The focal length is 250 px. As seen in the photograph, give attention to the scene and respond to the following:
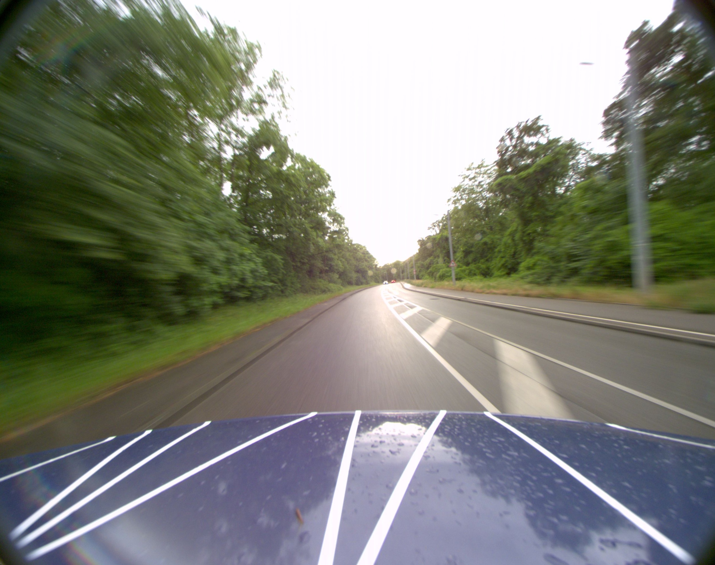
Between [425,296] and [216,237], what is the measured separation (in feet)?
59.2

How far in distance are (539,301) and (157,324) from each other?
54.0ft

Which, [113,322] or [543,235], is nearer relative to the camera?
[113,322]

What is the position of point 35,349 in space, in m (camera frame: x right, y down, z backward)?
(-6.44, 1.27, -5.00)

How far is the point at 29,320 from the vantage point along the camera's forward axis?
4.58 meters

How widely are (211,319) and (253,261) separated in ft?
17.7

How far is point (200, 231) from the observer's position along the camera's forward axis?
985 centimetres

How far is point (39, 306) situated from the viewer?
455cm

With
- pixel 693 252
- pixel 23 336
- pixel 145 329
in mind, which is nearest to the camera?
pixel 23 336

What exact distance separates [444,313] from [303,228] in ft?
41.1

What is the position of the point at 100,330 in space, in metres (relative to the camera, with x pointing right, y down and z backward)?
(-6.56, 1.15, -6.37)

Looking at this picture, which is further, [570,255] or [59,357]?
[570,255]

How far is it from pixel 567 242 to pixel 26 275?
74.1 feet

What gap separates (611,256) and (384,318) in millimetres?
10828

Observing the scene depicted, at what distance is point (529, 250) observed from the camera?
85.2ft

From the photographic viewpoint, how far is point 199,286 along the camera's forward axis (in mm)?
8636

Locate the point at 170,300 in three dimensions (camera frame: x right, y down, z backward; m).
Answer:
(-6.52, 0.52, -8.69)

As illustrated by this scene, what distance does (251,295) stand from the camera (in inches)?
608

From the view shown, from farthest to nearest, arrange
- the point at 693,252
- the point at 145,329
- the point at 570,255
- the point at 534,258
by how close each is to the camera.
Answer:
the point at 534,258
the point at 570,255
the point at 693,252
the point at 145,329

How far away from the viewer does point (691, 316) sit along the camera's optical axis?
277 inches

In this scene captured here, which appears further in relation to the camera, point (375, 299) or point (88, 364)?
point (375, 299)

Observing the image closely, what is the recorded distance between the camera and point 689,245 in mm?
9978

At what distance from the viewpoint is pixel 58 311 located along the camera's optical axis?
15.5 ft
